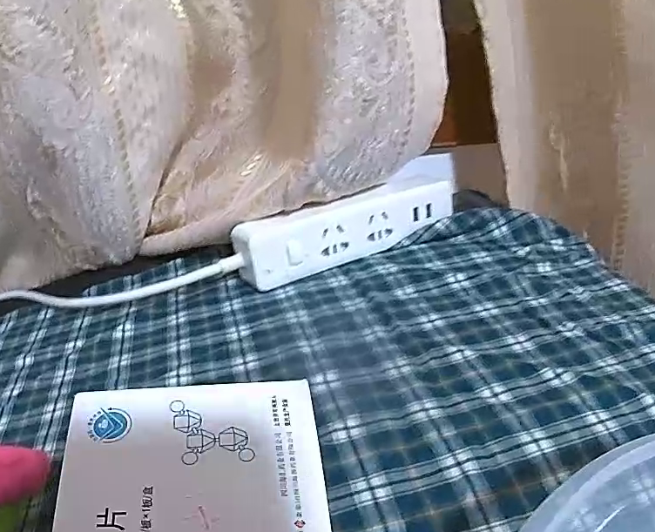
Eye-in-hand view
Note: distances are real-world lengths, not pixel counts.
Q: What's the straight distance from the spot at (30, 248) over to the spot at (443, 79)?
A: 37.0 cm
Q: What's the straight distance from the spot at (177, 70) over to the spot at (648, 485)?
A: 39.1 cm
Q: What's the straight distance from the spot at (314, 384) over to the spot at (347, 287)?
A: 11.4 cm
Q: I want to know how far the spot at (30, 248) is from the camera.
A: 42.3 cm
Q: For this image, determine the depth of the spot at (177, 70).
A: 38.8 cm
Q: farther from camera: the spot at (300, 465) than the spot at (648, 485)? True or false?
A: False
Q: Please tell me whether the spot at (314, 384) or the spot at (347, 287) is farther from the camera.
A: The spot at (347, 287)
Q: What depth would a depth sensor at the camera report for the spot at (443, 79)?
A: 39.3 cm
